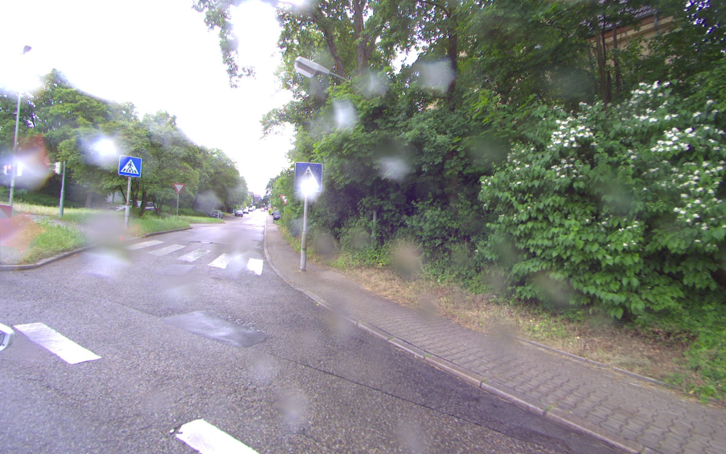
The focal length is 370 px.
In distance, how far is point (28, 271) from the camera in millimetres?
7144

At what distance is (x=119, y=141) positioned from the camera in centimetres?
1791

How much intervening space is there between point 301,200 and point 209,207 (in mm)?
68230

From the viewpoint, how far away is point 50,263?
7.80 meters

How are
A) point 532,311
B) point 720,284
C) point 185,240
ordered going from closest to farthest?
1. point 720,284
2. point 532,311
3. point 185,240

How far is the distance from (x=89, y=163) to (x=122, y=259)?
11.9 m

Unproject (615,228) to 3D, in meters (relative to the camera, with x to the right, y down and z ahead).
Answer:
(3.70, -0.12, 5.52)

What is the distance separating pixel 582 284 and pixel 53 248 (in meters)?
11.1

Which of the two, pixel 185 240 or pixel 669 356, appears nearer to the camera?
pixel 669 356

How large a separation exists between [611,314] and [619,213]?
145 cm

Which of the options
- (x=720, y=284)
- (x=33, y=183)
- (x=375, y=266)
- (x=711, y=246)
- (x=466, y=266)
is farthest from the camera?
(x=33, y=183)

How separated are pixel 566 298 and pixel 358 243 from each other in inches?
252

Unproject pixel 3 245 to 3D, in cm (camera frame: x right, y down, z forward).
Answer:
(-694, 16, 717)

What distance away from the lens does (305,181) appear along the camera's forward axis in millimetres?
11276

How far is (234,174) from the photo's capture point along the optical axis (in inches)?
2838

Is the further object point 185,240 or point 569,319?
point 185,240

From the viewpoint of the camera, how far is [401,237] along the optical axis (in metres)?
10.3

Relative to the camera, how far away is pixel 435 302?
7610mm

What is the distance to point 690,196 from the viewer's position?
507 cm

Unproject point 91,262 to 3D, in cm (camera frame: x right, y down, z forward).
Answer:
(-651, 58, 888)

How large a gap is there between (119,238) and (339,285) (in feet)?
33.9

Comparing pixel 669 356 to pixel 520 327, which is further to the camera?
pixel 520 327

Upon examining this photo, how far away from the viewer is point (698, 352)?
183 inches
